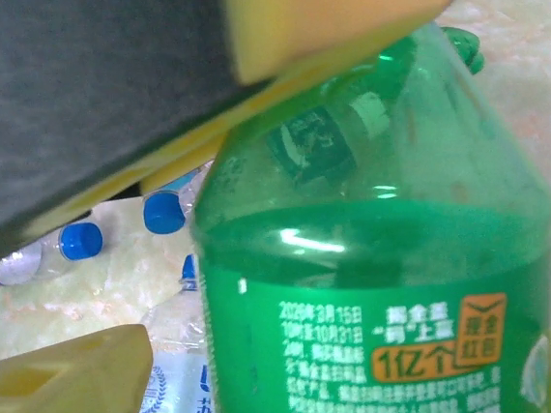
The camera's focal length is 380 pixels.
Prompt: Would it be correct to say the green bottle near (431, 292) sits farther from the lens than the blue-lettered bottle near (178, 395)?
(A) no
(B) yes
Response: (A) no

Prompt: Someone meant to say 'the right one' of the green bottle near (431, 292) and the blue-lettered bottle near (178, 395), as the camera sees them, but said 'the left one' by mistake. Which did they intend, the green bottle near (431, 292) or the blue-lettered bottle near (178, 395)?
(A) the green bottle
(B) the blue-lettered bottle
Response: (A) the green bottle

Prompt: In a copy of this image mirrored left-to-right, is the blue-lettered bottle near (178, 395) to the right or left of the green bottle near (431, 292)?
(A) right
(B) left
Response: (A) right

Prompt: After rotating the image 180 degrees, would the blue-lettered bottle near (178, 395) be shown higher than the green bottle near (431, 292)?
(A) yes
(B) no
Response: (A) yes

